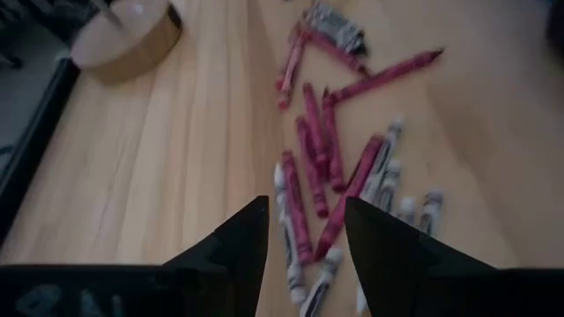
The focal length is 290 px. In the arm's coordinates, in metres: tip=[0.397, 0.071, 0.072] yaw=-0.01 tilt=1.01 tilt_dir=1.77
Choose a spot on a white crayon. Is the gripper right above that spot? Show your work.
White crayon: at (294, 272)
Where the gripper would land: (340, 261)
Gap right in the image ≈ -0.027 m
Gap up in the image ≈ -0.005 m
Image right, in the arm's axes = (cos(yaw), sin(yaw)) = (cos(-0.01), sin(-0.01)) = (1.000, -0.010)
Image up, in the arm's axes = (-sin(yaw), cos(yaw)) = (0.010, 1.000)
Move = gap right × image right + gap up × image up = -0.027 × (1.000, -0.010) + (-0.005) × (0.010, 1.000) = (-0.027, -0.005) m
Target = tip + move = (0.397, 0.071) + (-0.027, -0.005) = (0.370, 0.066) m
Length of the move = √((-0.027)² + (-0.005)²) = 0.027 m
Lined up (within 0.02 m)? 0.027 ≥ 0.02, so no
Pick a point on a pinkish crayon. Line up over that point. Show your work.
Pinkish crayon: at (302, 127)
Where the gripper would land: (340, 261)
Gap right in the image ≈ -0.016 m
Gap up in the image ≈ 0.100 m
Image right, in the arm's axes = (cos(yaw), sin(yaw)) = (cos(-0.01), sin(-0.01)) = (1.000, -0.010)
Image up, in the arm's axes = (-sin(yaw), cos(yaw)) = (0.010, 1.000)
Move = gap right × image right + gap up × image up = -0.016 × (1.000, -0.010) + 0.100 × (0.010, 1.000) = (-0.015, 0.100) m
Target = tip + move = (0.397, 0.071) + (-0.015, 0.100) = (0.382, 0.171) m
Length of the move = √((-0.015)² + 0.100²) = 0.101 m
Lined up already (within 0.02 m)? 0.101 ≥ 0.02, so no
